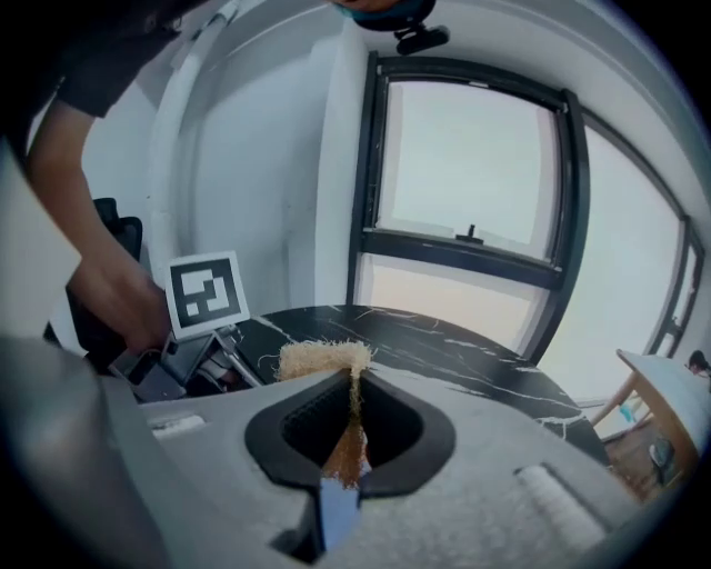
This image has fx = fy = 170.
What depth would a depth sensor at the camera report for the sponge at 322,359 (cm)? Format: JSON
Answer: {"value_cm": 10.6}
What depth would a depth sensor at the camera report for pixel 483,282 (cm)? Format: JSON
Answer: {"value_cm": 62.2}
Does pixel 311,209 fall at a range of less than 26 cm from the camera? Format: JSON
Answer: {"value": false}
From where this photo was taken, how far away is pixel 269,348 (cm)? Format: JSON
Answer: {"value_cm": 29.4}
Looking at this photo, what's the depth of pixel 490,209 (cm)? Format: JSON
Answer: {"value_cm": 55.3}
